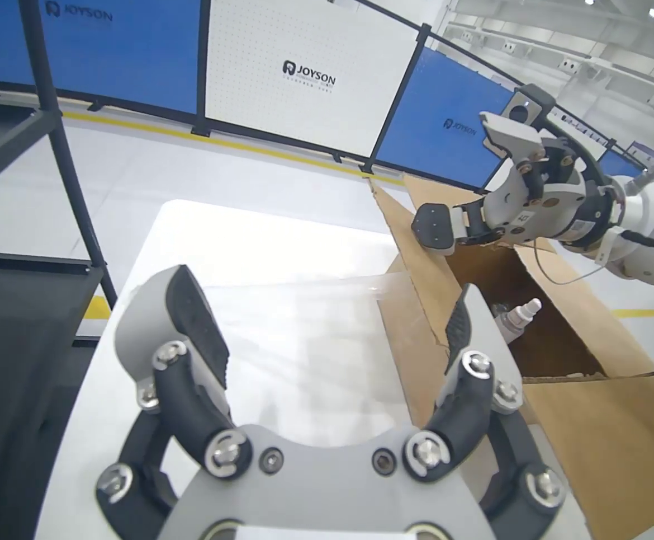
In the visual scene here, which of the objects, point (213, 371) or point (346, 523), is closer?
point (346, 523)

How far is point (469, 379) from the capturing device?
0.08m

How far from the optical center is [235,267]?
0.43 m

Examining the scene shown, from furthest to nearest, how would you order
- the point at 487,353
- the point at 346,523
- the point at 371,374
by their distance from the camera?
1. the point at 371,374
2. the point at 487,353
3. the point at 346,523

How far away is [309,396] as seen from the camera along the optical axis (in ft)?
1.05

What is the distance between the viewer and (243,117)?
2.14 m

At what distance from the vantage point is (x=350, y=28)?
1823 millimetres

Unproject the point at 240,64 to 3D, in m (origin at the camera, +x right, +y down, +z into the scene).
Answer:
(-0.629, -1.487, 1.887)

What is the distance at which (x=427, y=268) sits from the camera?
260 mm

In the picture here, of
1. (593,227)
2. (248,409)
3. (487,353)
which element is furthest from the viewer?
(248,409)

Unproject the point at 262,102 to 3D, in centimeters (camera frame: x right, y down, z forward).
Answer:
(-51.2, -132.3, 208.8)

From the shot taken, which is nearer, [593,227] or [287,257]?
[593,227]

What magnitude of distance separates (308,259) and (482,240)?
0.30 meters

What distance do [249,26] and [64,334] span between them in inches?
85.20

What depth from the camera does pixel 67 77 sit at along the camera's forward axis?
1.74 metres

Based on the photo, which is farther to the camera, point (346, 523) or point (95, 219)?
point (95, 219)

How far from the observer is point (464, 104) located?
2365 mm

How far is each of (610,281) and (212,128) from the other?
4.50m

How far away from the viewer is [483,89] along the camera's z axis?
2.29m

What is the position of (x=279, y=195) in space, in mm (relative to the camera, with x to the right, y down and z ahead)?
(-332, -530, 1890)

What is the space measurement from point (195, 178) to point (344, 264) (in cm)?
160.0

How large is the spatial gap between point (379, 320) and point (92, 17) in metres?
2.58

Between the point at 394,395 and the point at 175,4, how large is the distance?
8.105 feet
